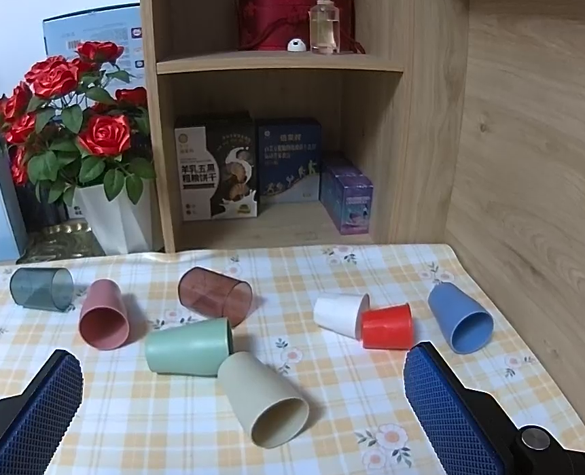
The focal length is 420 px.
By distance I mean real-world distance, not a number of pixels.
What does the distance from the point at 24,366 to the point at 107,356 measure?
4.72 inches

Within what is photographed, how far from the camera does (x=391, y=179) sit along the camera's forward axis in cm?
74.4

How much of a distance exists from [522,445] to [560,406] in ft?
1.665

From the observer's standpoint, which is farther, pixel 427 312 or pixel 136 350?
pixel 427 312

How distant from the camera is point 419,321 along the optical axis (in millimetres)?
595

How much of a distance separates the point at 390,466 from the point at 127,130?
0.545 m

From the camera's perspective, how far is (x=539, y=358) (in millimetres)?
512

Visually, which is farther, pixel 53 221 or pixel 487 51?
pixel 53 221

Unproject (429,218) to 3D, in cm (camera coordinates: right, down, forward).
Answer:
(26.1, -3.6, 77.2)

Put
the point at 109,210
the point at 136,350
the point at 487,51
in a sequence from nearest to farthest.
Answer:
1. the point at 136,350
2. the point at 487,51
3. the point at 109,210

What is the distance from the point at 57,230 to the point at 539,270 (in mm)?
951

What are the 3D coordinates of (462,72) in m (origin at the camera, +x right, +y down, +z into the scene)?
(0.301, -0.282, 0.648)

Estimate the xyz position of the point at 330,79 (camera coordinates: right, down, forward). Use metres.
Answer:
(0.097, -0.372, 0.945)

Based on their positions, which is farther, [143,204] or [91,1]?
[91,1]

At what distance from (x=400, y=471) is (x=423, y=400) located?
1.119ft

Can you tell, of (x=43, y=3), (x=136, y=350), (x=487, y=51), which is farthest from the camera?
(x=43, y=3)

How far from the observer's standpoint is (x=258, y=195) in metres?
0.962

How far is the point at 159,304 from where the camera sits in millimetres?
606

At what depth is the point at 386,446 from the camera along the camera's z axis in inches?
15.86

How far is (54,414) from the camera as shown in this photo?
3.36 inches

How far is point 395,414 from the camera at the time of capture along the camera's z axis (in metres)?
0.441

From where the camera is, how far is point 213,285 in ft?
1.845

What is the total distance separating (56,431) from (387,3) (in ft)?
2.477
